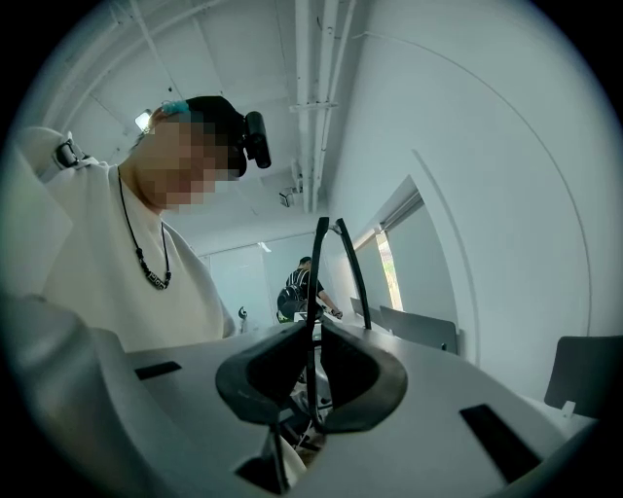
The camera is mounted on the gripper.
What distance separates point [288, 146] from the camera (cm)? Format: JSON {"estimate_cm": 192}
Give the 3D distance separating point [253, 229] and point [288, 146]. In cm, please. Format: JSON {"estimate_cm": 156}
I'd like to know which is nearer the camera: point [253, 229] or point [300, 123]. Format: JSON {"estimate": "point [300, 123]"}
